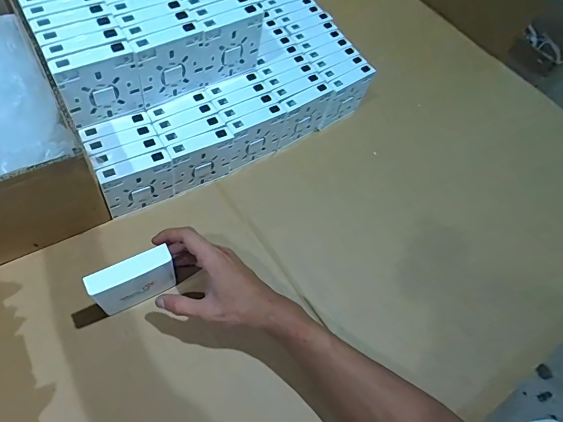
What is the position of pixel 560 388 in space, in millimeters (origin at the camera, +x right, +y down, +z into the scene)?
(872, 559, 1283)

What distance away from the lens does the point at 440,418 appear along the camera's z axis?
0.378 metres

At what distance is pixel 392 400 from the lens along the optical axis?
1.228 ft

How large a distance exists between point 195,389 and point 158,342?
0.065 m

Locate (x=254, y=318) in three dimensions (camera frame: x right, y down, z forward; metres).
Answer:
(-0.028, 0.109, 0.379)

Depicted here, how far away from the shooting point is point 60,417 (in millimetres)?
362

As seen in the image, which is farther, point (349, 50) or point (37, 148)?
point (349, 50)

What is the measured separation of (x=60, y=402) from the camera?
36.6cm

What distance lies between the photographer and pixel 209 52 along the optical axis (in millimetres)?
463

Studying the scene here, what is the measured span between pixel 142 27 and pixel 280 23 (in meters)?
0.259

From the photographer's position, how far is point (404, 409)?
0.372 metres

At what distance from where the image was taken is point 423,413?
0.374 meters

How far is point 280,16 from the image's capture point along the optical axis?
61.0 cm

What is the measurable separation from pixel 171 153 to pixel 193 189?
3.10 inches

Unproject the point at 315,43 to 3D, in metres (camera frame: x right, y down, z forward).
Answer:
(0.051, -0.259, 0.589)

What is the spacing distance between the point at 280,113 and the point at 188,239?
22.0cm

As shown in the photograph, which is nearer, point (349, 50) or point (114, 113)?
point (114, 113)

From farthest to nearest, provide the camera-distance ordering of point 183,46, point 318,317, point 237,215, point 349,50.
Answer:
point 349,50
point 237,215
point 318,317
point 183,46

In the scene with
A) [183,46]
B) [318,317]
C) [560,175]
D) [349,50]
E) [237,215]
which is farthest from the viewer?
[560,175]

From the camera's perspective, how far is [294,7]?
623 millimetres

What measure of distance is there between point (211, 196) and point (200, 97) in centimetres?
13.4

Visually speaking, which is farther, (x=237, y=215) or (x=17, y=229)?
(x=237, y=215)

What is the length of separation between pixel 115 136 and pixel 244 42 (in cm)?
20.5
